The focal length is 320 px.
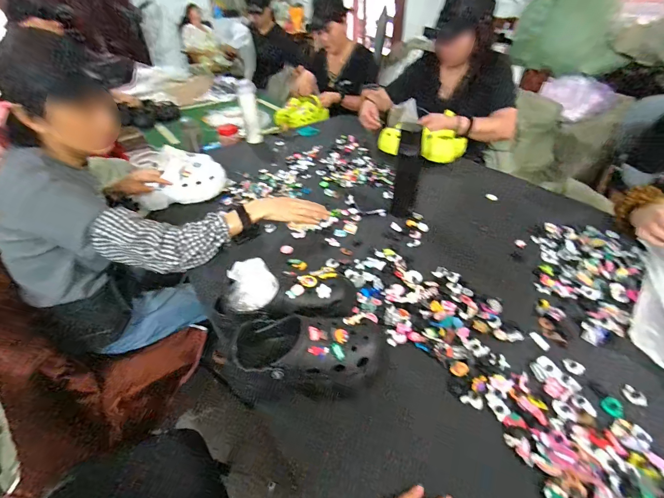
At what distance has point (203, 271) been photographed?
1.057m

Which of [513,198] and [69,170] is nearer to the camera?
[69,170]

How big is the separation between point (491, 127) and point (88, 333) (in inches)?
54.52

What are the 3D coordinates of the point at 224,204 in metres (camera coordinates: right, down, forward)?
(-0.316, -0.130, 0.955)

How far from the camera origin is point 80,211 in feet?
2.862

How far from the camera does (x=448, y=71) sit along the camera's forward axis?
1.232m

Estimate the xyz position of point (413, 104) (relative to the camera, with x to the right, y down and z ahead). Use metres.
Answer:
(0.348, -0.620, 1.394)

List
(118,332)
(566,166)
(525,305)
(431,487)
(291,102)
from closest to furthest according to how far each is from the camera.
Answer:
(431,487) < (525,305) < (118,332) < (291,102) < (566,166)

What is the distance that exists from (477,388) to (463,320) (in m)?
0.131

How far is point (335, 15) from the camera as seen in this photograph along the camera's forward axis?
1.724m

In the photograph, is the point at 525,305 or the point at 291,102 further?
the point at 291,102

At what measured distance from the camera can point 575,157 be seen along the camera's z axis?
6.983 feet

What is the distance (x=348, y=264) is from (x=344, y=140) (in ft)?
2.428

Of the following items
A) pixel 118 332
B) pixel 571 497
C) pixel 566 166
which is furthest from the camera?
pixel 566 166

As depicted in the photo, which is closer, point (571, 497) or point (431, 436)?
point (571, 497)

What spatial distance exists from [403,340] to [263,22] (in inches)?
95.28

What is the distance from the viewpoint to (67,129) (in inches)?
28.55

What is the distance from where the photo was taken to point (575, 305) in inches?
24.44

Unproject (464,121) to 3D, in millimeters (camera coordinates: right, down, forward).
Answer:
(442, -425, 1080)

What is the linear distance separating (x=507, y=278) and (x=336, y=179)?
1.916 feet

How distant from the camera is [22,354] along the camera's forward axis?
0.754m

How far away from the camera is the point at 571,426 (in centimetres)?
45.1

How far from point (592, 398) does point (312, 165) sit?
95.2 cm
